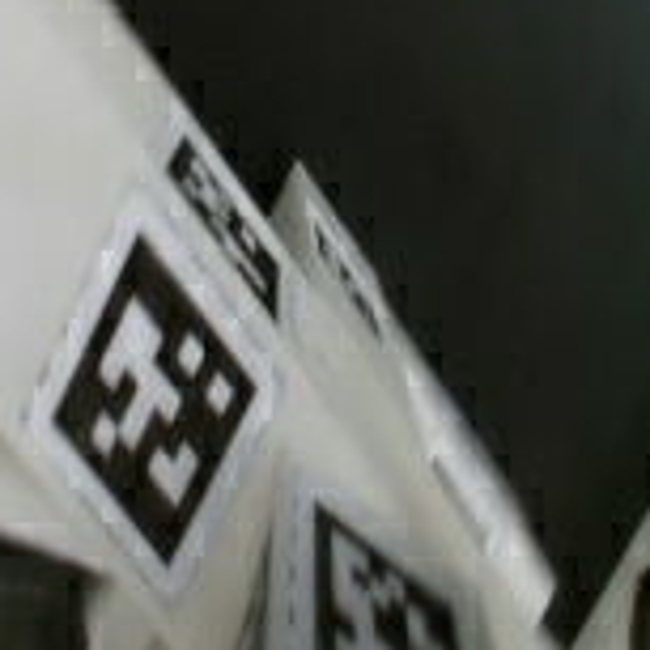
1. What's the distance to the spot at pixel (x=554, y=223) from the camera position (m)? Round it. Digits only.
0.20
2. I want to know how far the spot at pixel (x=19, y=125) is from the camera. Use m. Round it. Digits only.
0.09
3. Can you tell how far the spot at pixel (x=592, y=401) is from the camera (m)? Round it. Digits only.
0.21
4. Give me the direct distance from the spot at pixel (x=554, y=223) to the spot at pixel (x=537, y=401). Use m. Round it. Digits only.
0.03
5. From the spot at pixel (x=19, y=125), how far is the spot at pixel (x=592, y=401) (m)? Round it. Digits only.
0.17
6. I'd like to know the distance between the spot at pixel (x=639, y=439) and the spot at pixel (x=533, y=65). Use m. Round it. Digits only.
0.08
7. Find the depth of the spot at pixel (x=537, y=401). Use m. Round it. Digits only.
0.21
